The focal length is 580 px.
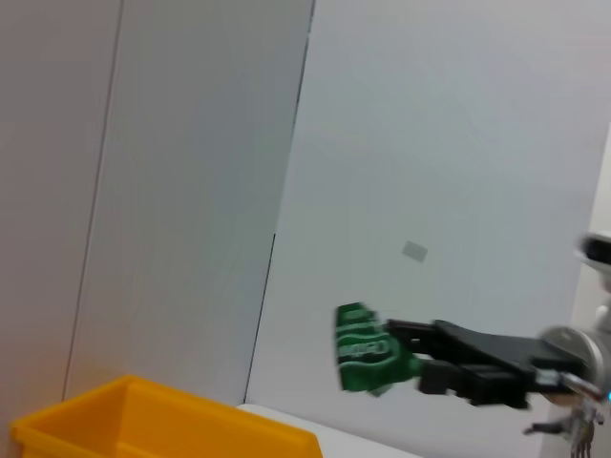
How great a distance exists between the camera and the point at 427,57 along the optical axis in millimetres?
780

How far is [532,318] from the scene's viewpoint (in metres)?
0.75

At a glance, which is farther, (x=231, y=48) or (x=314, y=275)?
(x=314, y=275)

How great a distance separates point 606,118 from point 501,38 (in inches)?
6.50

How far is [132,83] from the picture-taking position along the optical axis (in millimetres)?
463

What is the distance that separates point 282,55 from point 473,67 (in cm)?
25.0

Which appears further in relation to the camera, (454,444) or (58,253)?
(454,444)

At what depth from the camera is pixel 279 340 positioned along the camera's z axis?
33.12 inches

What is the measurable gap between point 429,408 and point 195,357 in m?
0.33

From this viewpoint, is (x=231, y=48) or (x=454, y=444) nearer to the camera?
(x=231, y=48)

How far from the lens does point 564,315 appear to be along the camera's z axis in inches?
29.33

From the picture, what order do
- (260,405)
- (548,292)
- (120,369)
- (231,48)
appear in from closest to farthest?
(120,369), (231,48), (548,292), (260,405)

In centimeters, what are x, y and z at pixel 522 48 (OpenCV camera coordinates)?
(28.7, -23.5, 75.2)

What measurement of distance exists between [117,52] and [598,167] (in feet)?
1.93

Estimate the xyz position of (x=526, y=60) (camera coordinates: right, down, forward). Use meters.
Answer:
(0.291, -0.218, 0.751)

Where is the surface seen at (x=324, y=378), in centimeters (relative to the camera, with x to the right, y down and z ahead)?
(3.6, 20.9, 82.6)

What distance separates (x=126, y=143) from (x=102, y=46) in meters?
0.08

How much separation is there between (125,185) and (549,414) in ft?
1.98

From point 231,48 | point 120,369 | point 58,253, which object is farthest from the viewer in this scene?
point 231,48

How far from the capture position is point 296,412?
2.747 ft

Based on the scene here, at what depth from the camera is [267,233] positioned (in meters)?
0.81

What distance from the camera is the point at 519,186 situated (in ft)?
2.48

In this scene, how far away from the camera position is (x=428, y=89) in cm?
78.0
